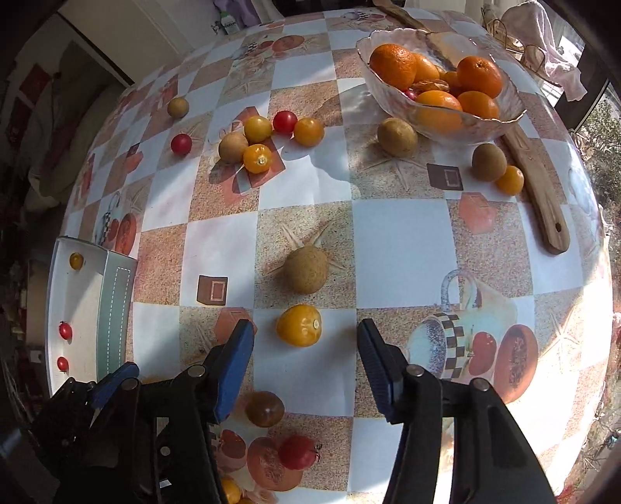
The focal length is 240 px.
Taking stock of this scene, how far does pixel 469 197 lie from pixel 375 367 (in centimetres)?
12.5

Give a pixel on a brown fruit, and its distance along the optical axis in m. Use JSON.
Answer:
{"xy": [306, 268], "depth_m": 0.121}

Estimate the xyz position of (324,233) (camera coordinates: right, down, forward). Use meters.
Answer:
(0.012, -0.019, 0.146)

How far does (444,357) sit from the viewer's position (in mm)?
113

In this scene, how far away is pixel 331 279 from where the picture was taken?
140 millimetres

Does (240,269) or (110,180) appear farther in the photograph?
(110,180)

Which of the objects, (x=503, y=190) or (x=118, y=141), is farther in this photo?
(x=118, y=141)

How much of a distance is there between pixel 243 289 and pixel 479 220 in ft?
0.529

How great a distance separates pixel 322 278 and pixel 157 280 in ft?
0.460

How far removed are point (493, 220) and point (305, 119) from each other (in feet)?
0.478

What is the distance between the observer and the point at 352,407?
0.395ft

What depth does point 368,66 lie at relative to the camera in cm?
10.8

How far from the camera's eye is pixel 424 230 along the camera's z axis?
13.1 centimetres

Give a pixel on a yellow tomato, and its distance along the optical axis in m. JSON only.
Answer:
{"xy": [298, 325], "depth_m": 0.118}

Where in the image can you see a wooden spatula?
(539, 194)

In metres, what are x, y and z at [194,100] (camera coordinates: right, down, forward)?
(-0.134, -0.200, 0.217)

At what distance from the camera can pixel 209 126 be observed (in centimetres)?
19.5

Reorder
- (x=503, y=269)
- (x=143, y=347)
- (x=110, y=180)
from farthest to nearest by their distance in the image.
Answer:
(x=110, y=180)
(x=143, y=347)
(x=503, y=269)

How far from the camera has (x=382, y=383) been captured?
0.076 m

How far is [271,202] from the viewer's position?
6.23 inches
